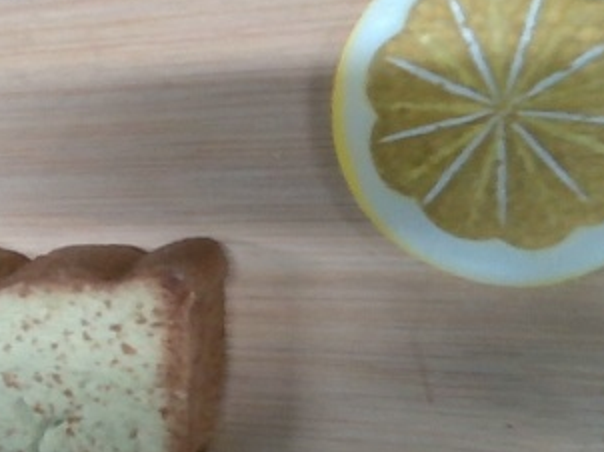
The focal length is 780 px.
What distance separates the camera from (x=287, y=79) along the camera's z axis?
0.14 meters

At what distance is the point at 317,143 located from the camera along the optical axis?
5.52 inches

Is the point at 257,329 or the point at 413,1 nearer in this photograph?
the point at 413,1

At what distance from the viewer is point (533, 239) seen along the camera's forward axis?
0.448ft

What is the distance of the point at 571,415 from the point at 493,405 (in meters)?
0.01

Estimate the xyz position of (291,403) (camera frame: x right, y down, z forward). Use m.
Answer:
(-0.003, 0.035, 0.154)

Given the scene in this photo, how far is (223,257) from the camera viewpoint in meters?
0.15

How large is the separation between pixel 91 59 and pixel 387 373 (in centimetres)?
8.2

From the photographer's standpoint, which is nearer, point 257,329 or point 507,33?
point 507,33

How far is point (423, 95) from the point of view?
5.21 inches

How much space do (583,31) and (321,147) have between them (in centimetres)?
4.5

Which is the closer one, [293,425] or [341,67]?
[341,67]

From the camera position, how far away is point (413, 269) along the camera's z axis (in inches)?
5.65

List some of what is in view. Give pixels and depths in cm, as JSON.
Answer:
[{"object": "lemon slice", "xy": [525, 105], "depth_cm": 13.1}]

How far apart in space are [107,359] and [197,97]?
5.1 centimetres

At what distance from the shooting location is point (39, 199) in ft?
0.50

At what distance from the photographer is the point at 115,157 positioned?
0.484 feet

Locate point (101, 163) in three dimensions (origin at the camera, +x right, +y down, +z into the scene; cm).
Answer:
(-4.0, -1.2, 14.8)
